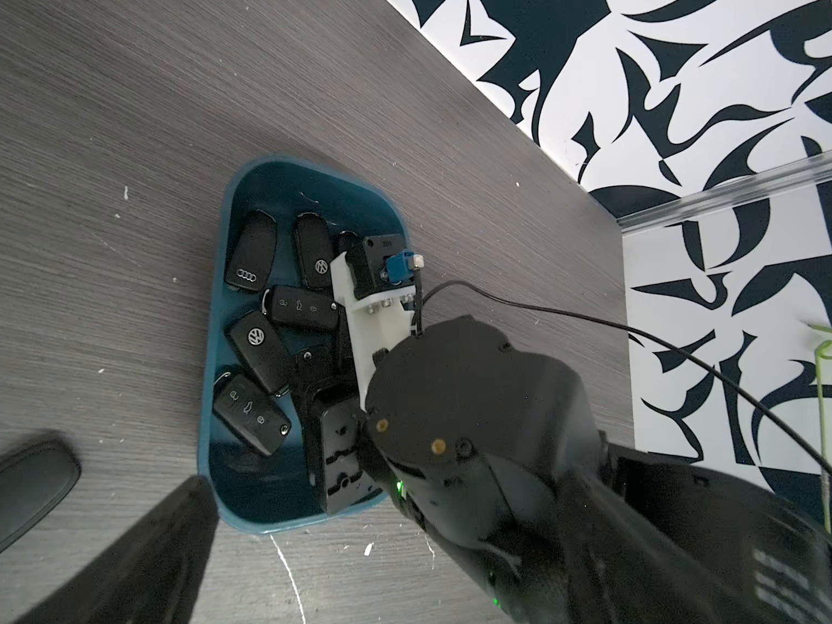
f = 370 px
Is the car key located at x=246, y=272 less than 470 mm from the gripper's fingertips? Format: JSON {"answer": true}
